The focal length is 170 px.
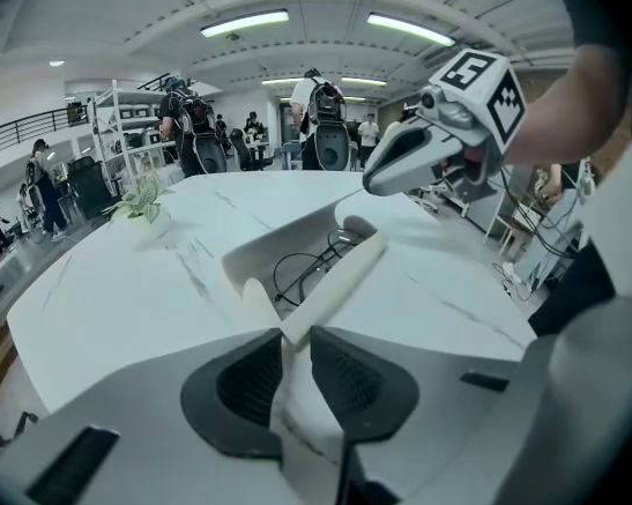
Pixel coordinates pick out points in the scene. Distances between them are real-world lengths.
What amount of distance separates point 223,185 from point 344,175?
37.4 cm

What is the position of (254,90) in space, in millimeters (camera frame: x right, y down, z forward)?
(-1601, -4576, 3579)

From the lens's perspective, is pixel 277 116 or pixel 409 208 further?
pixel 277 116

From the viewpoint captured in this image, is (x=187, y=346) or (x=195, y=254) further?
(x=195, y=254)

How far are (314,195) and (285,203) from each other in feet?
0.242

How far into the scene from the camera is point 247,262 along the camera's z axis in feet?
0.569

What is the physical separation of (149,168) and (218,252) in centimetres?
632.1

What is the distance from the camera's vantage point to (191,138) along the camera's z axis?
1.121 metres

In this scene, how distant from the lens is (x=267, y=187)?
397 mm

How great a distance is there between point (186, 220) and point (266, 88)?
226.93 inches

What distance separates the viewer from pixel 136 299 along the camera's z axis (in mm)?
120

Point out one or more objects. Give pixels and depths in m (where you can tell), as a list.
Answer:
- lid (337, 286): 0.146 m
- glasses (305, 273)

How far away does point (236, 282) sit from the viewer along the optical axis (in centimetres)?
15.4

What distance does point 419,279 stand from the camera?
168 mm

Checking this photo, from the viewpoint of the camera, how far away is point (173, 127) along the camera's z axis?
1.080m

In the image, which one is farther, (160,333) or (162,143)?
(162,143)

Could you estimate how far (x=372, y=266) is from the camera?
0.181m

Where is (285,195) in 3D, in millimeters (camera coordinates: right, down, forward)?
(-62, -120, 351)
